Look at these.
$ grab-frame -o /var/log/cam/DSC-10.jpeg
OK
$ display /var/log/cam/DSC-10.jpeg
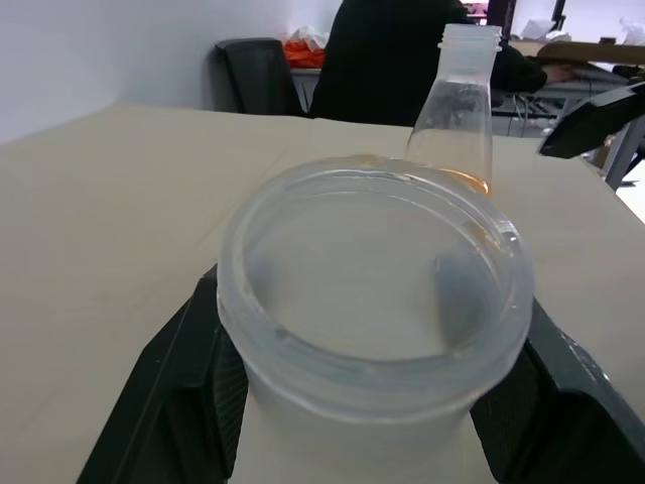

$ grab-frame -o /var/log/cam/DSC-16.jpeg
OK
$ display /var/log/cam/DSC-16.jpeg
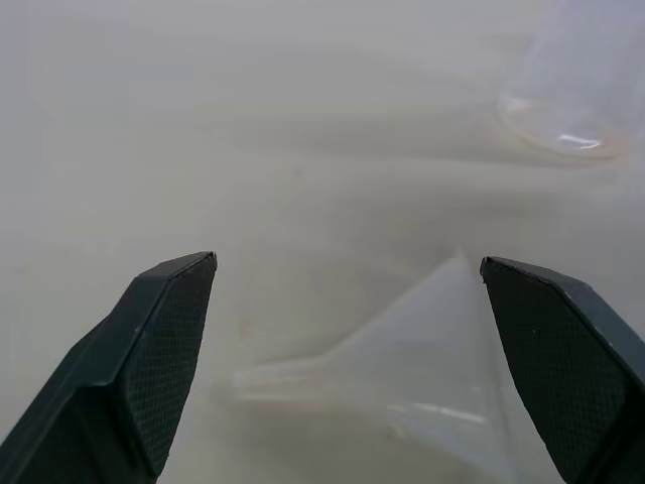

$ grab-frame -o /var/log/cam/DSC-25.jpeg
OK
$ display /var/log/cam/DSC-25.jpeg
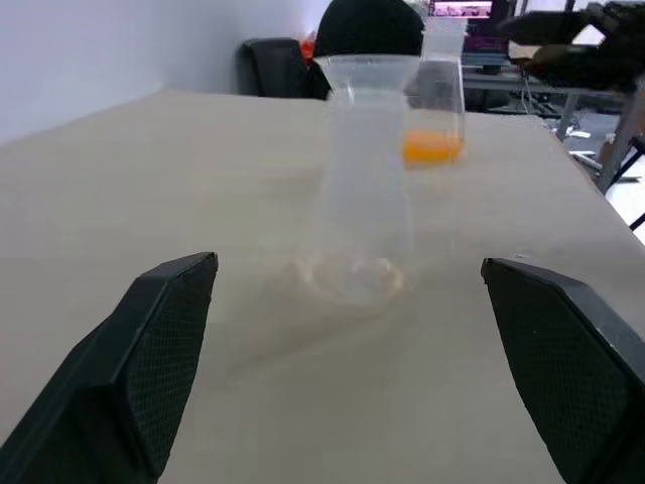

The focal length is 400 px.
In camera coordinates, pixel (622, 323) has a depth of 6.5 centimetres.
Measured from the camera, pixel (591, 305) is 6.9 centimetres away.
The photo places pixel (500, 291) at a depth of 9.5 centimetres.
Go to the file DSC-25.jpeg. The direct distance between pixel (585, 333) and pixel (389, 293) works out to 21.7 centimetres.
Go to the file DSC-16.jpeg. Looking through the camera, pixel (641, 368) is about 5.7 centimetres away.
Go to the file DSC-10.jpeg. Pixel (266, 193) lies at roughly 7.9 centimetres from the camera.
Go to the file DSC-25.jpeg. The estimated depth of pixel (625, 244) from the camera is 36.3 centimetres.
